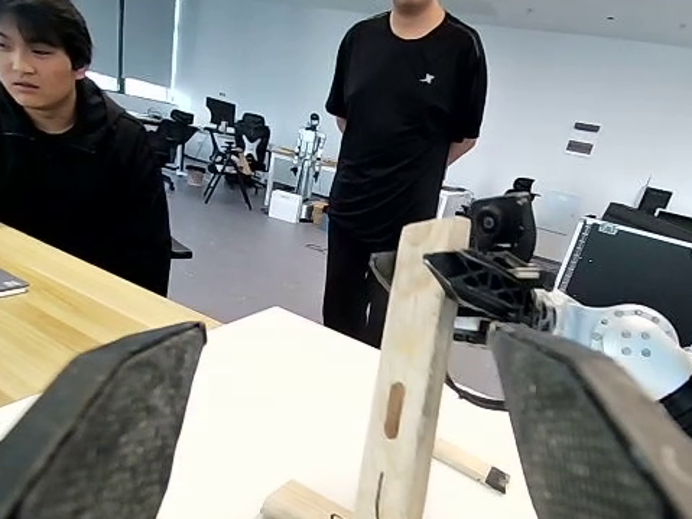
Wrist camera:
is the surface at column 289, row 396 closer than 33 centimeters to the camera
No
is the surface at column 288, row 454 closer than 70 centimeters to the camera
Yes
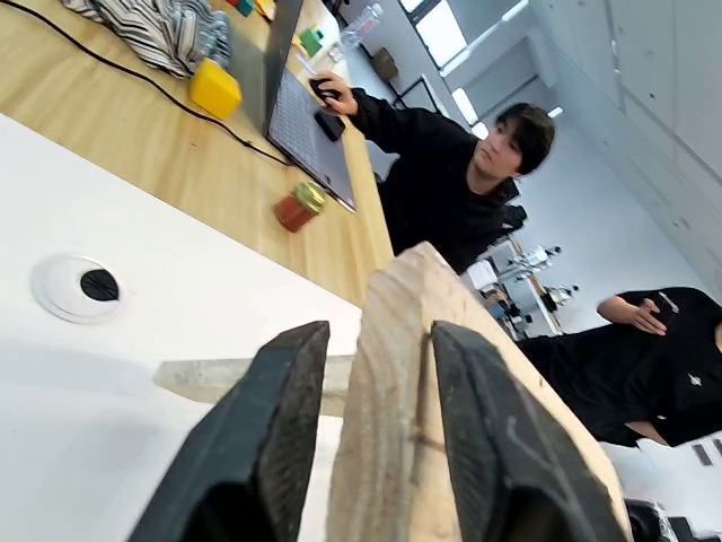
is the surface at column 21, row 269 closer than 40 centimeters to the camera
Yes
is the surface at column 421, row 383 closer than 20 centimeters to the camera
Yes
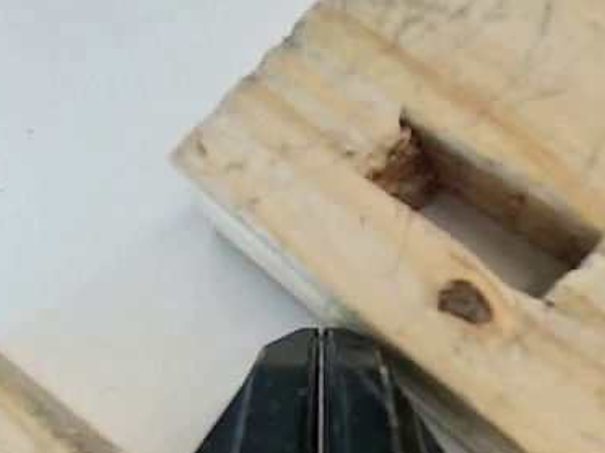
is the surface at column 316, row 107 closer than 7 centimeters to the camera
No
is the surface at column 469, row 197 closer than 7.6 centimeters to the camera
No
